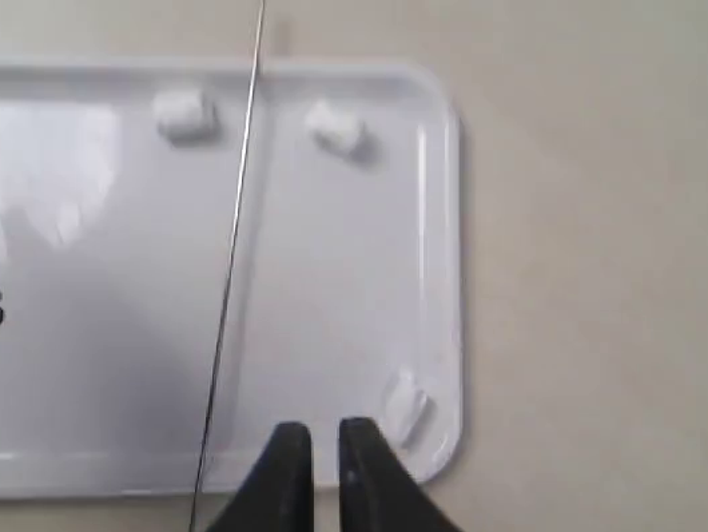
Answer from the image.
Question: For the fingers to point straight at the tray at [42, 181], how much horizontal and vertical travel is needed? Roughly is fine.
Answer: For a straight-on approach to the tray, shift the end effector 5 in to the left and 0 in up.

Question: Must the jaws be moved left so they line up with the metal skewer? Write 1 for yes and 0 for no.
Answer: 1

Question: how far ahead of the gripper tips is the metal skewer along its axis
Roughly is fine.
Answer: In the gripper's forward direction, the gap from the tips to the metal skewer measures 9 in.

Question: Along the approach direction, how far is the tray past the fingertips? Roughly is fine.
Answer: The remaining forward travel before the fingers are even with the tray is 9 in.

